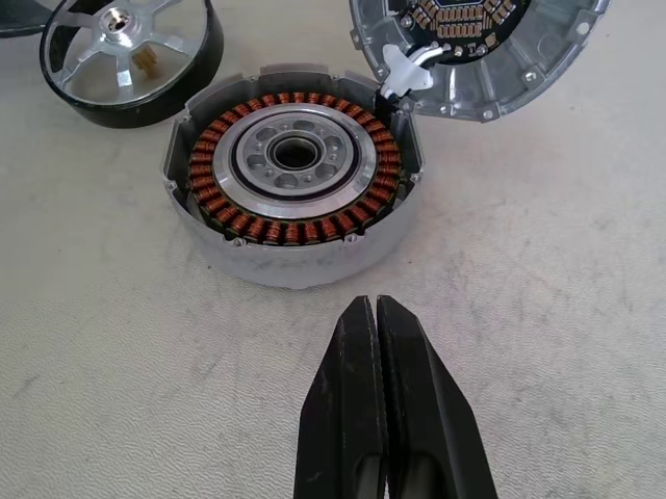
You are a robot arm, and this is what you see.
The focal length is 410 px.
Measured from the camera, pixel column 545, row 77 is 9 centimetres away.
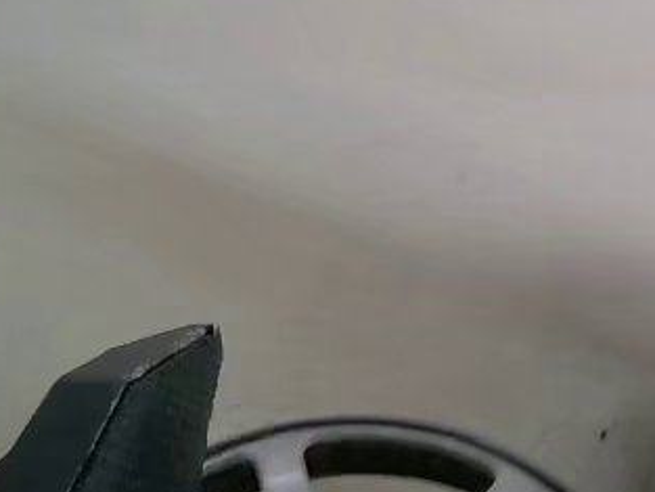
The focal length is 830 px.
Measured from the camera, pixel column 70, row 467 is 7 centimetres away.
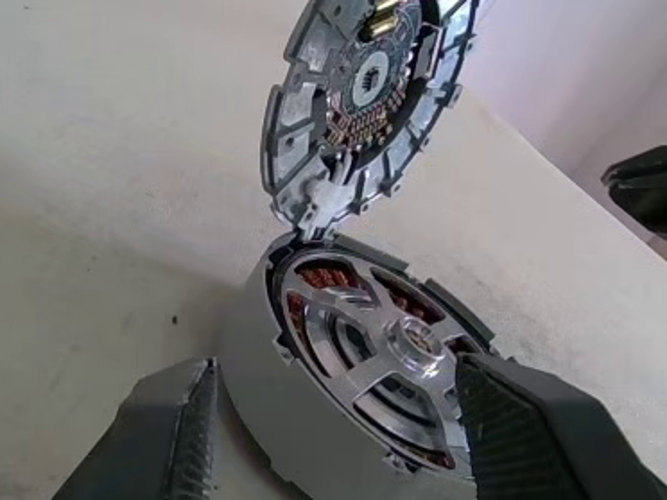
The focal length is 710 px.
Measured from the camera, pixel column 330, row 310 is 19 centimetres away.
